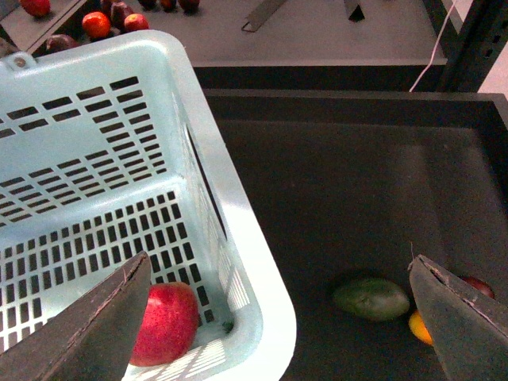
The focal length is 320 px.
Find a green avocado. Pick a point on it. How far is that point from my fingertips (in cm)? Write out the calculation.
Where the fingertips would meet: pixel (279, 265), depth ~ 10.0 cm
Green avocado: pixel (372, 298), depth ~ 42.6 cm
Forward = object depth - fingertip depth = 42.6 - 10.0 = 32.6 cm
Right of the fingertips ~ 15.2 cm
Down from the fingertips ~ 11.8 cm
Total distance = sqrt(forward**2 + right**2 + down**2) = sqrt(32.6**2 + 15.2**2 + 11.8**2) = 37.9 cm
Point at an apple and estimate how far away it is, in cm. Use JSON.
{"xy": [167, 321], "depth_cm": 27.7}
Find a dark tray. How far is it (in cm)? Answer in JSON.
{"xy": [357, 199], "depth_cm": 58.7}
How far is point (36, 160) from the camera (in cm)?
31.2
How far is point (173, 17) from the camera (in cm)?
113.9
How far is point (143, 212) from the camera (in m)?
0.399
